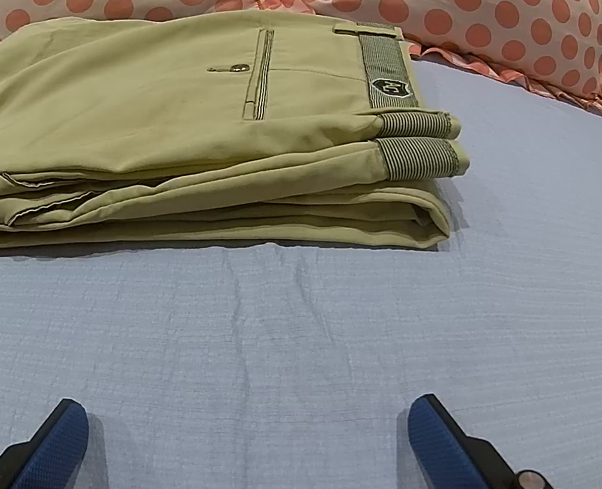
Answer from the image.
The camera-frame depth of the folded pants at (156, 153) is 5 inches.
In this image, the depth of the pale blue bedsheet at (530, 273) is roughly 6 inches.
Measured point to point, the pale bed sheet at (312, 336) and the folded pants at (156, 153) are 4 inches apart.
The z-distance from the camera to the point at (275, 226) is 6 inches.
